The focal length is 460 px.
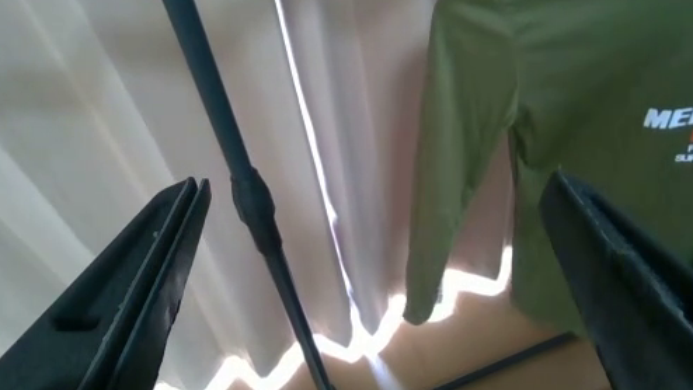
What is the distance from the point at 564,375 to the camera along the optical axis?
100.8 centimetres

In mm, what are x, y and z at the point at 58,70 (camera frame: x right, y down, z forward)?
(-355, -153, 559)

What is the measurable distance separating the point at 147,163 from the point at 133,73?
0.478 ft

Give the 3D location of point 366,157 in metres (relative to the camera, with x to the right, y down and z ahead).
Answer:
(0.037, -0.066, 0.821)

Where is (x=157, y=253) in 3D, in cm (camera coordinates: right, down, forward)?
(-5.8, 1.8, 13.8)

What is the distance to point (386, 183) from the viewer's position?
882 mm

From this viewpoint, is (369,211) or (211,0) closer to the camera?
(211,0)

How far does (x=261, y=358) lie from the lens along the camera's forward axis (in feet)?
3.626

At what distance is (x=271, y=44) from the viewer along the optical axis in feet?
2.065

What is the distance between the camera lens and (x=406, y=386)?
103.8 centimetres

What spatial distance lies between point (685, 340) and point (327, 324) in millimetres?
1083

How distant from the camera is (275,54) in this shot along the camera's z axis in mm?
641

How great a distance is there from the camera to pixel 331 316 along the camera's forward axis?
44.24 inches

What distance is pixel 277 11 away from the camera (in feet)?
1.978

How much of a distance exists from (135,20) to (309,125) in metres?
0.286

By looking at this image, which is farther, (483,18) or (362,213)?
(362,213)

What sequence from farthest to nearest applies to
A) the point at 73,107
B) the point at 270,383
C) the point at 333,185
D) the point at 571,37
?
the point at 270,383
the point at 333,185
the point at 73,107
the point at 571,37

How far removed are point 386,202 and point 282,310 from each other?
0.349m

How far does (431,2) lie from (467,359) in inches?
31.12

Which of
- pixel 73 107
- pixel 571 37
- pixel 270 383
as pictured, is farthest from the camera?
pixel 270 383

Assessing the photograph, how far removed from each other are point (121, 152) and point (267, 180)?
234 mm

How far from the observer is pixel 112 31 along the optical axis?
1.804 ft

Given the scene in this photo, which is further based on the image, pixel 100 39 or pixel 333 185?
pixel 333 185
